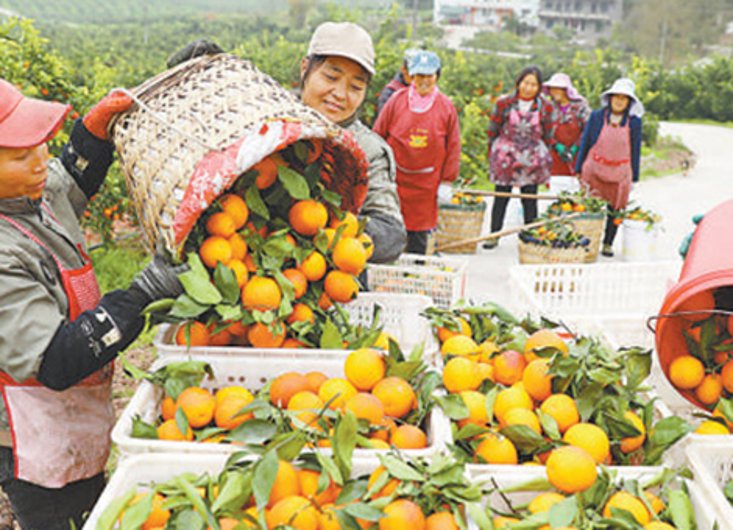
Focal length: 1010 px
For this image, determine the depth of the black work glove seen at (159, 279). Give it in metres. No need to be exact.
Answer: 1.95 m
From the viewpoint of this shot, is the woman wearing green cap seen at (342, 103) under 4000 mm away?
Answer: yes
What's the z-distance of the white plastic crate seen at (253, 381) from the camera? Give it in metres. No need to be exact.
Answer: 2.07 m
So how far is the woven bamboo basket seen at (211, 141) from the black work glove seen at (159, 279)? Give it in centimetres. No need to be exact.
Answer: 28 cm
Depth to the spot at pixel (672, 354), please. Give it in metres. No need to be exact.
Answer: 2.20 m
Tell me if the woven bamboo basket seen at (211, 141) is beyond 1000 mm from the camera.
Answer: yes
